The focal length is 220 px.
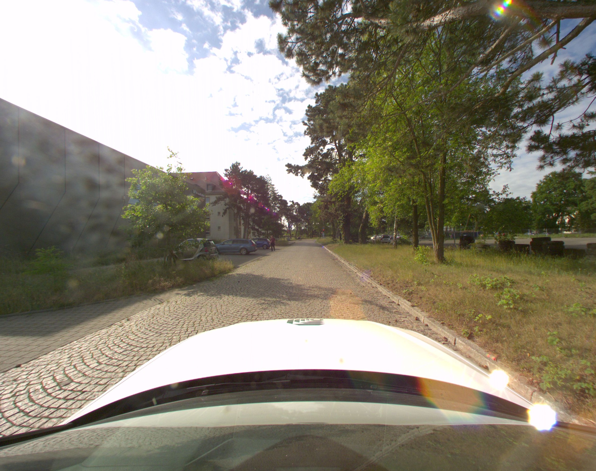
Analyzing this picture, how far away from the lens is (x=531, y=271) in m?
6.62

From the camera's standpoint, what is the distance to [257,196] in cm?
4888

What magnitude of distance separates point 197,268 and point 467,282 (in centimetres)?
856

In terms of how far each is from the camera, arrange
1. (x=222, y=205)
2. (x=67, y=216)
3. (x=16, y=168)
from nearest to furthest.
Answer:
(x=16, y=168) < (x=67, y=216) < (x=222, y=205)

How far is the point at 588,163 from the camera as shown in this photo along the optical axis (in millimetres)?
6310

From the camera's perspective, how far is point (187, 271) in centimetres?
856

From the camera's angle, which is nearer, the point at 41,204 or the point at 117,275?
the point at 117,275

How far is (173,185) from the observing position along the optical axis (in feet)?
32.1

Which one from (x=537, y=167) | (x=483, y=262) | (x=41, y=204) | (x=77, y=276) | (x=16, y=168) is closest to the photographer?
(x=77, y=276)

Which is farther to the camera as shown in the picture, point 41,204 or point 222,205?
point 222,205

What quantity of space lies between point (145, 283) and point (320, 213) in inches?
1155

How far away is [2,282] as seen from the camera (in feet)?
18.4

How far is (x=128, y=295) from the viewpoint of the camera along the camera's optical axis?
609 centimetres

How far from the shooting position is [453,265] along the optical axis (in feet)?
25.8

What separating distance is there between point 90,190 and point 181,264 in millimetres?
16506

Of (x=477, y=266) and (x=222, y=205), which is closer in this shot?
(x=477, y=266)

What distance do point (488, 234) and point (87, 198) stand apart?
1147 inches

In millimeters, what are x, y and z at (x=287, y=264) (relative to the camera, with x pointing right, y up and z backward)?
(-841, -1667, -12435)

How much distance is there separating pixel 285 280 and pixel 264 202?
45.0 metres

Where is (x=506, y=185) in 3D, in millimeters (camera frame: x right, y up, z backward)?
(10177, 2385, -11093)

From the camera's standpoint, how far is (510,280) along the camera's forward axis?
545cm

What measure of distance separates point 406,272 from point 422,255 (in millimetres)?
3763

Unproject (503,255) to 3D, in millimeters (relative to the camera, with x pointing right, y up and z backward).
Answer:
(9107, -932, -10076)
